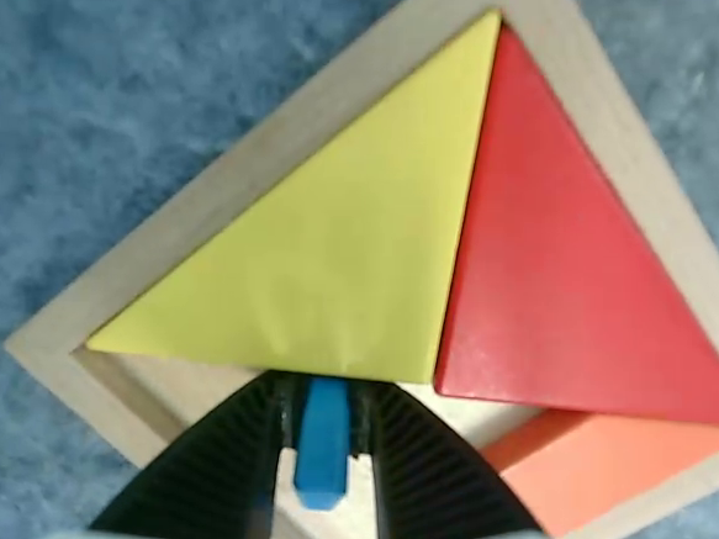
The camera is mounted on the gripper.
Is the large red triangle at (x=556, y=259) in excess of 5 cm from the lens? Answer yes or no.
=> yes
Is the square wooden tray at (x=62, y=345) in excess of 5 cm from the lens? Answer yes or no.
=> yes
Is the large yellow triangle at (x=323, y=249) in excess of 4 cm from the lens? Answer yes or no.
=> yes
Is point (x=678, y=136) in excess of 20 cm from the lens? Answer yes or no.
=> no
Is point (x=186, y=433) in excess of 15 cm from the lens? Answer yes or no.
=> no
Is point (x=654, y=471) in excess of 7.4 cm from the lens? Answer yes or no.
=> yes
